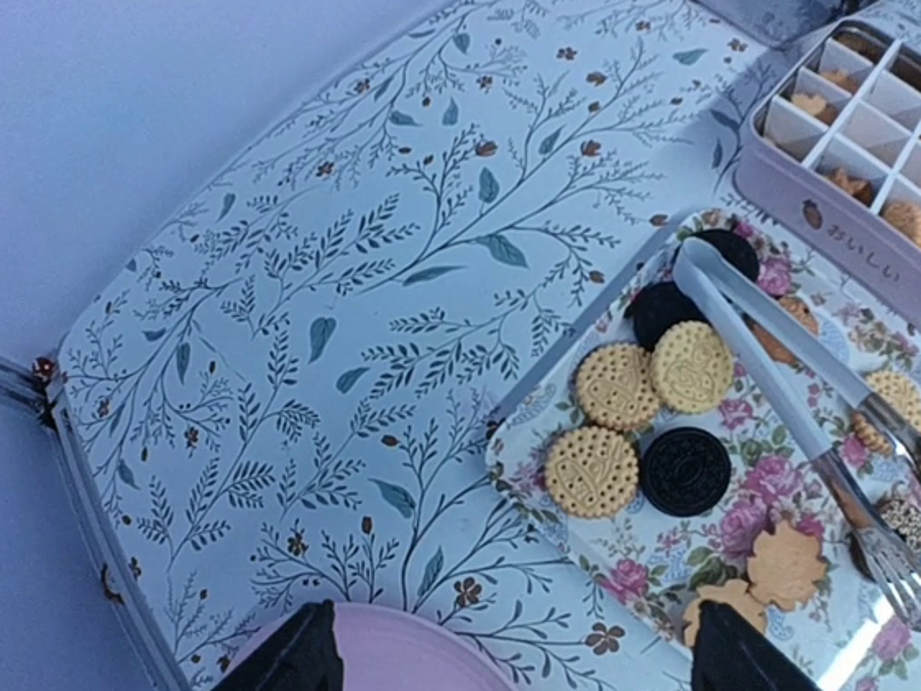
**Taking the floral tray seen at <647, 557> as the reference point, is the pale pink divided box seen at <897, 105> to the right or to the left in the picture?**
right

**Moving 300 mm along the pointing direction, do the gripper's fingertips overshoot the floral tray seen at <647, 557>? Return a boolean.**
true

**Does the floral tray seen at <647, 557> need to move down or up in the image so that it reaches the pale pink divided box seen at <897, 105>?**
up

